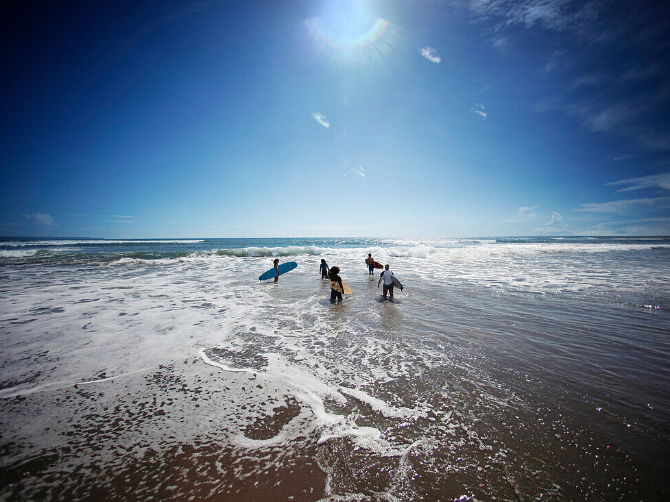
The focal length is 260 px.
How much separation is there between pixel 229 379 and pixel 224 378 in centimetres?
12

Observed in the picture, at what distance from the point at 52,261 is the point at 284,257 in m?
23.6

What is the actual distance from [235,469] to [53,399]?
150 inches

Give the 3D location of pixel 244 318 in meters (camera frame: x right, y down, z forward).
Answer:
(-2.95, 2.27, 8.78)

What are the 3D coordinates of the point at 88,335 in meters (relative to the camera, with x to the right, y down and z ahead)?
(-6.67, 2.32, 7.40)

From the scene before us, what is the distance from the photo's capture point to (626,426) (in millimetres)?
3392

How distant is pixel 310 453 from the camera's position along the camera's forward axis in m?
3.16

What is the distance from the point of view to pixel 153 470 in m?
3.02

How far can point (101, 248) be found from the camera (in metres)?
48.8

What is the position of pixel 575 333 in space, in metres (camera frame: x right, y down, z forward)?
(6.30, 2.18, 6.57)

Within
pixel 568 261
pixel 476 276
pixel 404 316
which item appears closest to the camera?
pixel 404 316

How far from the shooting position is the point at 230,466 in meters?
3.04

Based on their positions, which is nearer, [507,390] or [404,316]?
[507,390]

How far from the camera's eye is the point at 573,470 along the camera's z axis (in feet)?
9.11

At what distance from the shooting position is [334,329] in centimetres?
771

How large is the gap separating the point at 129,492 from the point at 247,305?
785 centimetres

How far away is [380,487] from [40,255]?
5090 centimetres

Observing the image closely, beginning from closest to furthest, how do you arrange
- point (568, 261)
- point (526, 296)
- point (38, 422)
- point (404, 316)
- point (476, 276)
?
point (38, 422)
point (404, 316)
point (526, 296)
point (476, 276)
point (568, 261)

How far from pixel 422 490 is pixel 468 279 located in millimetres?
14726

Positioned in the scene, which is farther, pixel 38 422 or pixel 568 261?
pixel 568 261

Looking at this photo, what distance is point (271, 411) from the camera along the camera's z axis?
158 inches

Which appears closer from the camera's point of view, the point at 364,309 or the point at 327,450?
the point at 327,450

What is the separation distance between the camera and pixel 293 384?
15.6 ft
